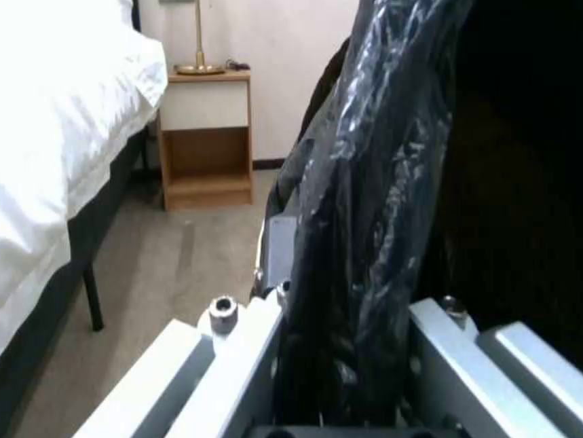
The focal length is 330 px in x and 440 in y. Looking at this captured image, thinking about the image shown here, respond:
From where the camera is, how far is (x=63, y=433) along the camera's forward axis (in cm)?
66.8

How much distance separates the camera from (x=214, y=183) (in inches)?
62.20

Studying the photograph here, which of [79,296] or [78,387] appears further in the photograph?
[79,296]

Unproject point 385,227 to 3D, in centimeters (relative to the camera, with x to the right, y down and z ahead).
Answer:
(2.1, 0.1, 7.5)

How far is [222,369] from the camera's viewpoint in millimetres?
74

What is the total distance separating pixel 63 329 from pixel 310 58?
4.889ft

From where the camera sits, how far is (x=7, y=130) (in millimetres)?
394

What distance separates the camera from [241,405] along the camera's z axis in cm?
6.9

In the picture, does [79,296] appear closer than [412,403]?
No

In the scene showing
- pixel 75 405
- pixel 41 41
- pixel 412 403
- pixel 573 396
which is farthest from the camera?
pixel 75 405

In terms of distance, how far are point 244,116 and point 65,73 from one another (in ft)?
2.91

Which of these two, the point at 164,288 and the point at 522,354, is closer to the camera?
the point at 522,354

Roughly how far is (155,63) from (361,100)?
1196 mm

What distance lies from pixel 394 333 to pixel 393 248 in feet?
0.05

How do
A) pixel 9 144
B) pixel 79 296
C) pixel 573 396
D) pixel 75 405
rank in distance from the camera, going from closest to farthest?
pixel 573 396, pixel 9 144, pixel 75 405, pixel 79 296

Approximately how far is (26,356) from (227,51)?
1480 mm

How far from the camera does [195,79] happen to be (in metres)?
1.35

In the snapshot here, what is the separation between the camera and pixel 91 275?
0.85 m

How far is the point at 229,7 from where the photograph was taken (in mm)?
1670

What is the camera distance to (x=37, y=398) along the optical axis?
0.72 meters

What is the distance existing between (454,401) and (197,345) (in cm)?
5.9

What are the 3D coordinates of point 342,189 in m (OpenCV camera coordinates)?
(0.011, -0.005, 0.073)

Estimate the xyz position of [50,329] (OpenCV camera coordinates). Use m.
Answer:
(-0.429, 0.148, 0.573)
